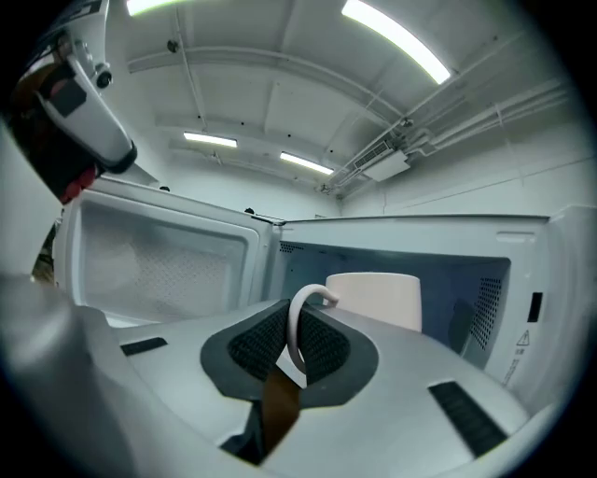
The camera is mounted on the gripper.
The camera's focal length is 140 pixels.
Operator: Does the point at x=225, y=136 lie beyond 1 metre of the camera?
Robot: Yes
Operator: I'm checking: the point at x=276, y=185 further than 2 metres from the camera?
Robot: Yes
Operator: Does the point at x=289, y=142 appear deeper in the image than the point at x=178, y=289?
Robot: Yes
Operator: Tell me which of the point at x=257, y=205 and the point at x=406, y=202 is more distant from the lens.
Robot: The point at x=257, y=205
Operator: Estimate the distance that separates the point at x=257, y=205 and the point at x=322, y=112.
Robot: ~2.75 metres
